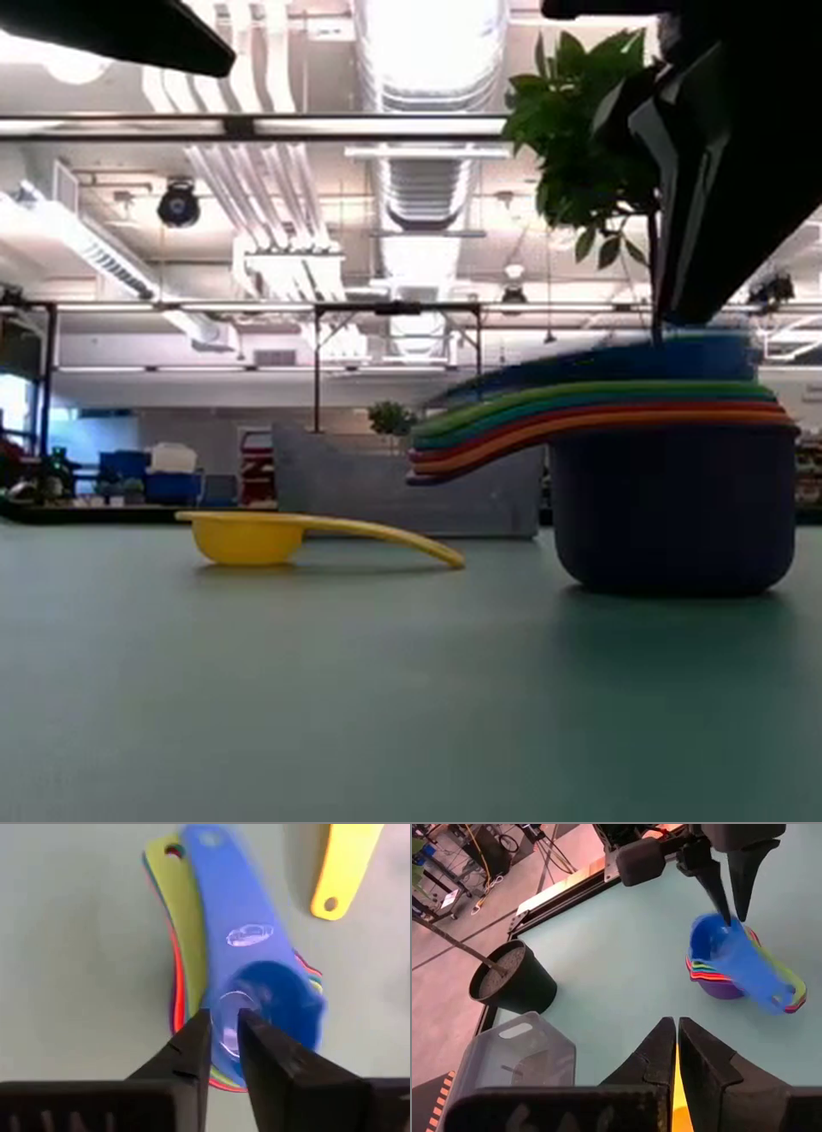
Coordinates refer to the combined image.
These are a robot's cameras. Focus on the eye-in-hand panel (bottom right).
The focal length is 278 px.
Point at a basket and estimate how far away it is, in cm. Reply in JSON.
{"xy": [516, 1051], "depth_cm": 42.6}
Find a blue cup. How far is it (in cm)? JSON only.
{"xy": [738, 952], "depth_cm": 27.5}
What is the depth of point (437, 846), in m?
3.845
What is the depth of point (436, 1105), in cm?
191.1
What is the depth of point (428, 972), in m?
3.288
